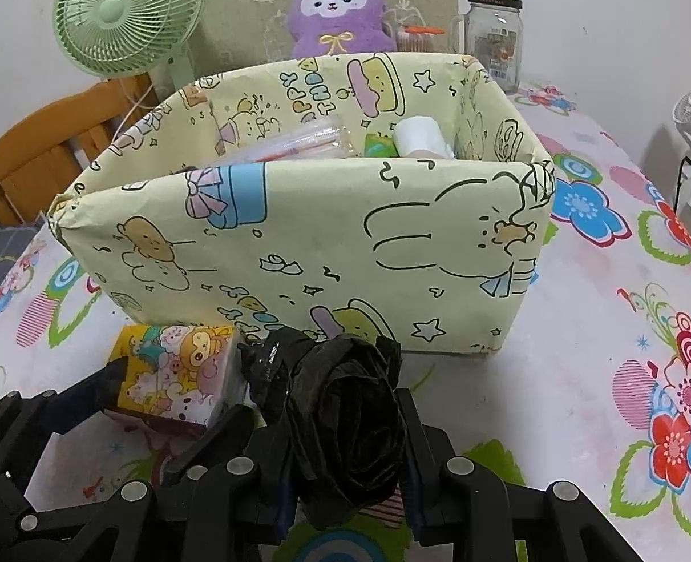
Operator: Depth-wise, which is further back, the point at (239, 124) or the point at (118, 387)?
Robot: point at (239, 124)
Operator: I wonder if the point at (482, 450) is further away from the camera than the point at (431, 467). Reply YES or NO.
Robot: YES
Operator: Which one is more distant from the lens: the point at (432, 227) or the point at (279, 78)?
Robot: point at (279, 78)
